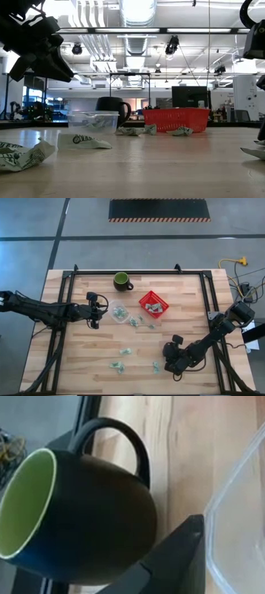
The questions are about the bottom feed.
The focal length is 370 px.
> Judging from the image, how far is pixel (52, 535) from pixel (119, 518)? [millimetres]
Approx. 49 mm
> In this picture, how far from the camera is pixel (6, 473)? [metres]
Approx. 2.975 m
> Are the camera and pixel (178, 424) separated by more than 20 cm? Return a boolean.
True
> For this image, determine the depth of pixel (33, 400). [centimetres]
Approx. 308.6 cm
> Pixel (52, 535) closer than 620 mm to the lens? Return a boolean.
True
